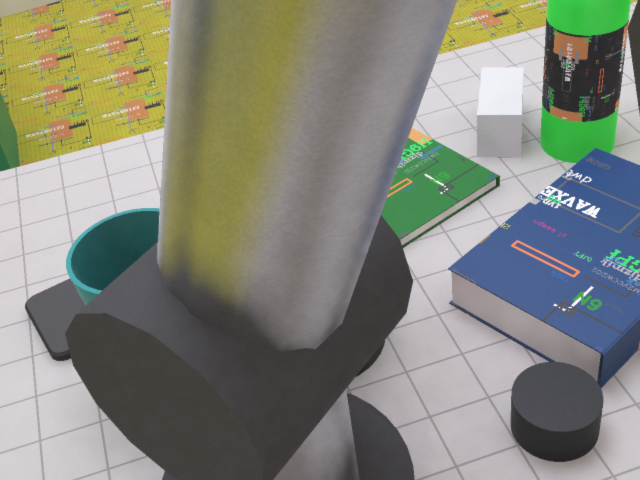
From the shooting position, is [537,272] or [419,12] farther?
[537,272]

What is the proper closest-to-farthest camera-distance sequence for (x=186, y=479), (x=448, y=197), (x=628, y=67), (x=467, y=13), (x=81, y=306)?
(x=186, y=479) → (x=81, y=306) → (x=448, y=197) → (x=628, y=67) → (x=467, y=13)

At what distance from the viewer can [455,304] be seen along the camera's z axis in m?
0.624

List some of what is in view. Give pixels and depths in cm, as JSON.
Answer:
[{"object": "block", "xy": [500, 112], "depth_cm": 72.3}]

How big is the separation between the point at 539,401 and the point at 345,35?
344 millimetres

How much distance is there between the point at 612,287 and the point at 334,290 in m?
0.300

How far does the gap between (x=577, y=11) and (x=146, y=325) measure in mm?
442

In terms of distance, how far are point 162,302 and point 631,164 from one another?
0.439 m

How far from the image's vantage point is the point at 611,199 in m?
0.640

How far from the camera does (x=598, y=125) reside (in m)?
0.708

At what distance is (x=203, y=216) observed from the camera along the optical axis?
0.300 meters

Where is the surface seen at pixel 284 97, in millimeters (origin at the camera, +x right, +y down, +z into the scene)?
(-10, -39, 248)

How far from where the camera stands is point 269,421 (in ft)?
1.150

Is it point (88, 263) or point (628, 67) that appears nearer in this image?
point (88, 263)

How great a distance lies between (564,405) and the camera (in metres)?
0.515

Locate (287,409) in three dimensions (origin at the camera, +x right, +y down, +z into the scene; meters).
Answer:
(-0.013, 0.067, 0.358)

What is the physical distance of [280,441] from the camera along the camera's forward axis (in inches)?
14.06

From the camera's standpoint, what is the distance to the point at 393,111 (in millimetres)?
263
